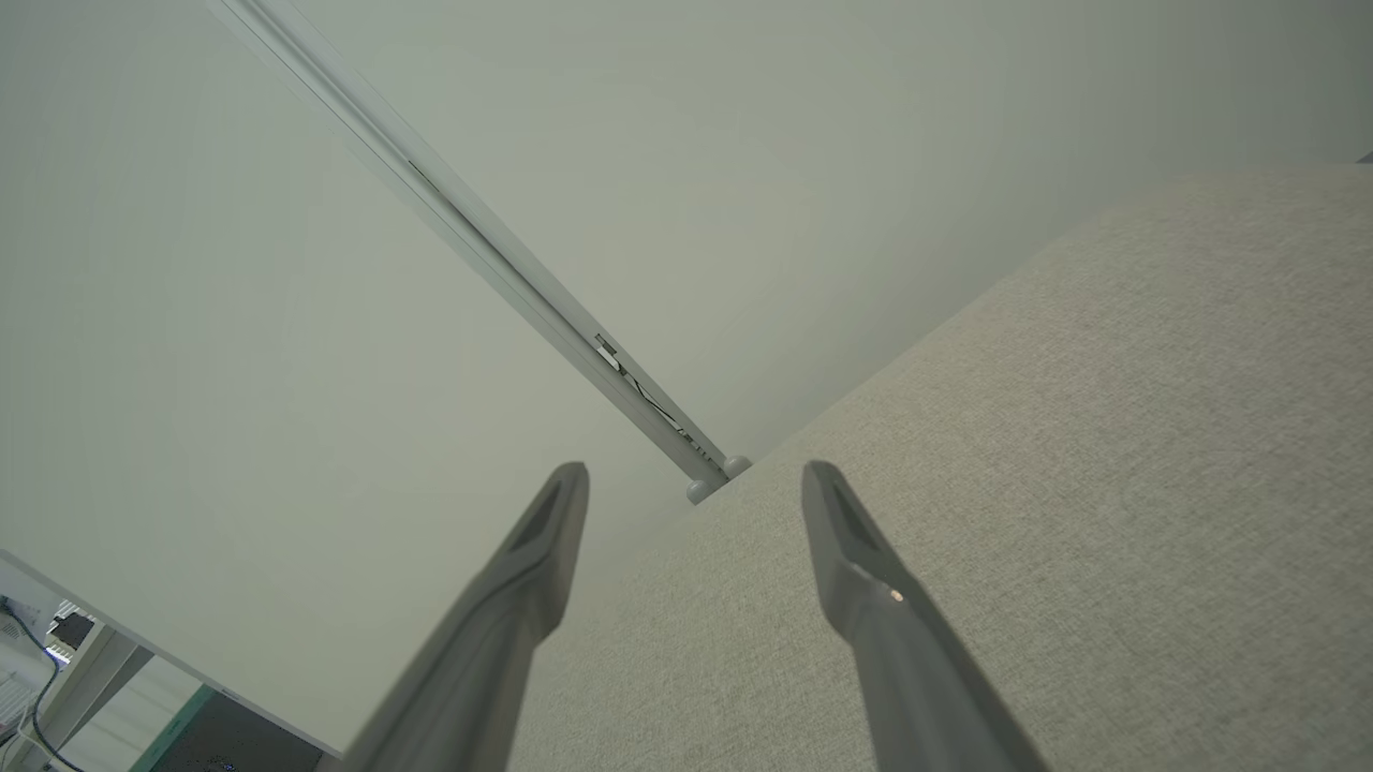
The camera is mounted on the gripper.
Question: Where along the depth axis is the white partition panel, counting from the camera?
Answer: That's 30.1 inches.

